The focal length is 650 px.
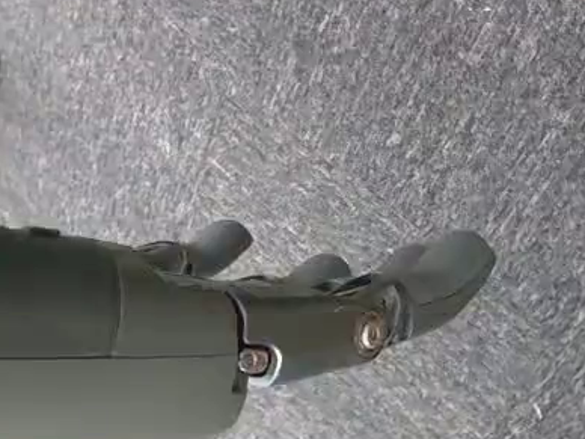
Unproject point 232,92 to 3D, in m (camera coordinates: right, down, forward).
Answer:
(-0.072, -0.154, 0.786)

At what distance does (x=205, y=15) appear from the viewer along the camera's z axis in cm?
76.6

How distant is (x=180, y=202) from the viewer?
917 millimetres

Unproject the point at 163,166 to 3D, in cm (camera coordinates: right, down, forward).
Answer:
(-17.9, -7.5, 91.2)

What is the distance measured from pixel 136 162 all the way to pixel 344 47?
1.319 feet

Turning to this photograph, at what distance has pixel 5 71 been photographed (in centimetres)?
105.7

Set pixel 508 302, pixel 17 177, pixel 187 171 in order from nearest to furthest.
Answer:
pixel 508 302, pixel 187 171, pixel 17 177

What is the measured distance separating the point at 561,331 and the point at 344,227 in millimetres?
255

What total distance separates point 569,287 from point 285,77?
0.369 m

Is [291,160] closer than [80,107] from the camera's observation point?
Yes

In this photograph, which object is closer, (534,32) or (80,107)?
(534,32)

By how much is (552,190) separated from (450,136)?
4.28 inches

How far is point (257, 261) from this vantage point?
0.865m

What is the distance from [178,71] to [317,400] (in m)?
0.470

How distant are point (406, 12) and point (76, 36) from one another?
52.6cm

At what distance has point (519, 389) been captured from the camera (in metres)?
0.684

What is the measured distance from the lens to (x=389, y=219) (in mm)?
712

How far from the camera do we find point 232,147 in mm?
819

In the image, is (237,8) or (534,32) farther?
(237,8)

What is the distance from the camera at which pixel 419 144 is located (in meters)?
0.655

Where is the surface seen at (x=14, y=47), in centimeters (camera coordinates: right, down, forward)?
(-43.7, -27.1, 101.8)

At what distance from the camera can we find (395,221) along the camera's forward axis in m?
0.707

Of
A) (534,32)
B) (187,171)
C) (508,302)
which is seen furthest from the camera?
(187,171)
